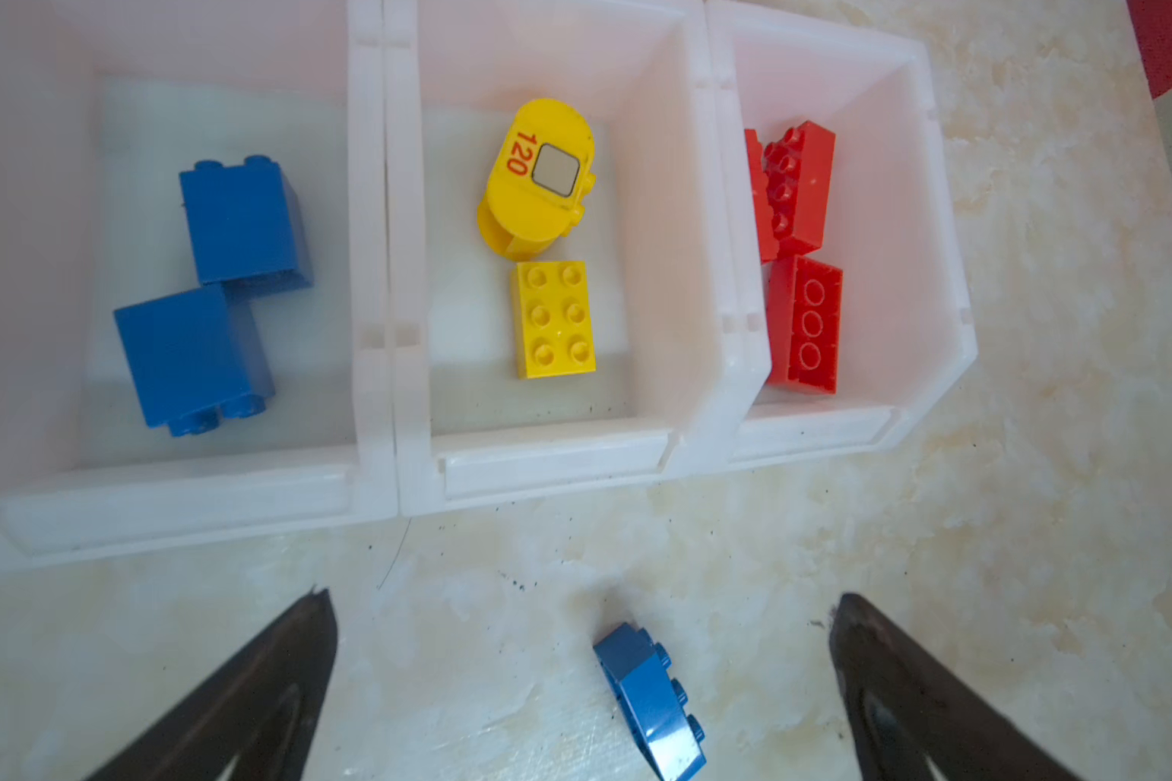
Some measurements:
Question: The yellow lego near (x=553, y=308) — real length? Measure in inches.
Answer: It comes to about 1.9 inches.

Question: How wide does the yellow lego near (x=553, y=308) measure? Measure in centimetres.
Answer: 3.3 centimetres wide.

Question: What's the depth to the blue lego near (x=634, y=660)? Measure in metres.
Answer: 0.210 metres.

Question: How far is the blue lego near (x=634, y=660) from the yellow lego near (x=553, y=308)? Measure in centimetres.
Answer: I'd say 14.1 centimetres.

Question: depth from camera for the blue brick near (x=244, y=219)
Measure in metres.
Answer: It's roughly 0.183 metres from the lens.

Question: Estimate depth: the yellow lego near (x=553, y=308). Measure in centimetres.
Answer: Looks like 22.6 centimetres.

